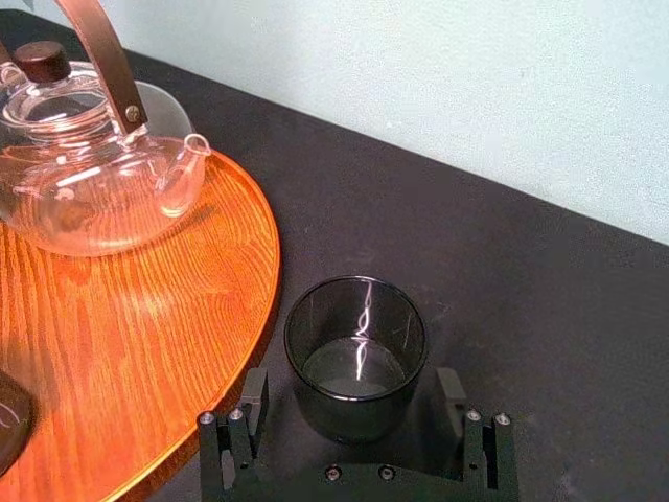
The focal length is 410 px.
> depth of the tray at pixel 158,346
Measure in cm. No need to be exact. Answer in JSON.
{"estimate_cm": 24}
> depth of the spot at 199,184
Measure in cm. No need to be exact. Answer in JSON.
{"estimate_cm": 27}
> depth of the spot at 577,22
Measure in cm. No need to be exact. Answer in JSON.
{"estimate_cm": 25}
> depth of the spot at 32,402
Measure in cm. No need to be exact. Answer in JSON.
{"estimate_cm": 22}
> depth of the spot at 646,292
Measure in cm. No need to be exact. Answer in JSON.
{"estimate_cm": 27}
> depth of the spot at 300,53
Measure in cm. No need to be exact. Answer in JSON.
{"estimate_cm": 38}
